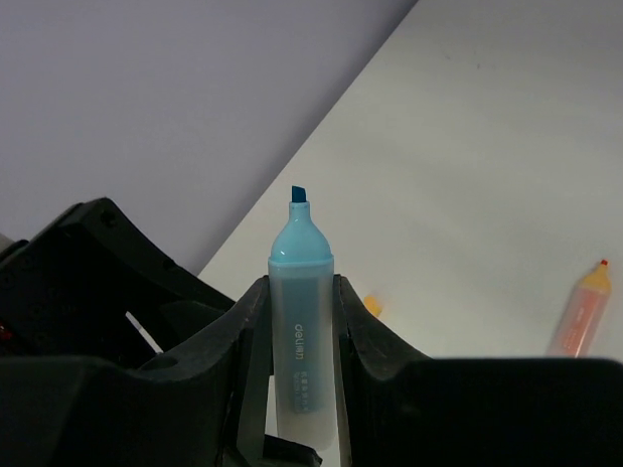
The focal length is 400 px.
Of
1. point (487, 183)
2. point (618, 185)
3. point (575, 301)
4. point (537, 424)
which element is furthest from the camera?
point (487, 183)

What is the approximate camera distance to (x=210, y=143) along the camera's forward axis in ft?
1.862

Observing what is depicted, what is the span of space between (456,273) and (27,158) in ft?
1.607

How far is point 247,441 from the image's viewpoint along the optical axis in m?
0.088

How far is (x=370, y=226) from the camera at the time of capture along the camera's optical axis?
48.2 centimetres

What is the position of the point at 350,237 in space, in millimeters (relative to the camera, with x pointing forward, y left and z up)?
(492, -49, -4)

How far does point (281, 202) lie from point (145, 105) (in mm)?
220

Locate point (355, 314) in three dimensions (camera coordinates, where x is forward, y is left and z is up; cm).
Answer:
(10.5, -1.2, -2.1)

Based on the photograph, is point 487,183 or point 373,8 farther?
point 373,8

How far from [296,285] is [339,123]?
0.500 metres

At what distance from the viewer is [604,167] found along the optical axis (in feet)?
1.198

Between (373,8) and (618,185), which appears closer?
(618,185)

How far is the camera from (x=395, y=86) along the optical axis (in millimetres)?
573

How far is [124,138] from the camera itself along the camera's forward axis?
1.646ft

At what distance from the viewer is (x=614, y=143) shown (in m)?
0.370

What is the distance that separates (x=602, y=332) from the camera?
30.9 centimetres

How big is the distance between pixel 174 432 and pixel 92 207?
0.441 feet

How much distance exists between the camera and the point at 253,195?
2.117 feet

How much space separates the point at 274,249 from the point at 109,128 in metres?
0.436

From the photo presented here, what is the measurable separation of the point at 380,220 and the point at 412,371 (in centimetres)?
44.8

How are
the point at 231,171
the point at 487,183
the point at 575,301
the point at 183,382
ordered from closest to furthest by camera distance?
the point at 183,382
the point at 575,301
the point at 487,183
the point at 231,171

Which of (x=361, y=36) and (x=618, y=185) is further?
(x=361, y=36)

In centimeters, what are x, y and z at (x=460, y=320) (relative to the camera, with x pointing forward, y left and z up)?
(37.5, -14.2, -8.3)
